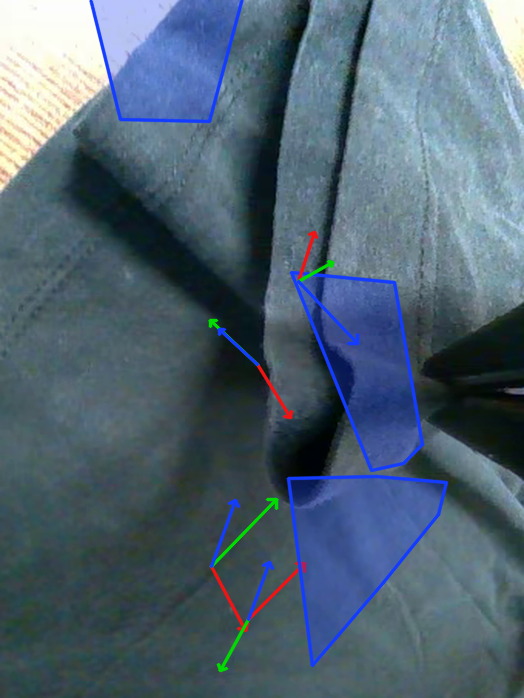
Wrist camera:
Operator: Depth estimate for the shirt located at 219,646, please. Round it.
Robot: ~8 inches
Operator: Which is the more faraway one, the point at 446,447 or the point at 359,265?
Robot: the point at 446,447
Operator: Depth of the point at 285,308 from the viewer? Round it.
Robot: ~6 inches
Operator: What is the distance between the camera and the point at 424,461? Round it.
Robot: ~9 inches
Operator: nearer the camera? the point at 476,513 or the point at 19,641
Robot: the point at 19,641
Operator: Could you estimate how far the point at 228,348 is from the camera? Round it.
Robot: ~6 inches
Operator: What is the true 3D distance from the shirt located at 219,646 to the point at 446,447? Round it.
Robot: ~5 inches
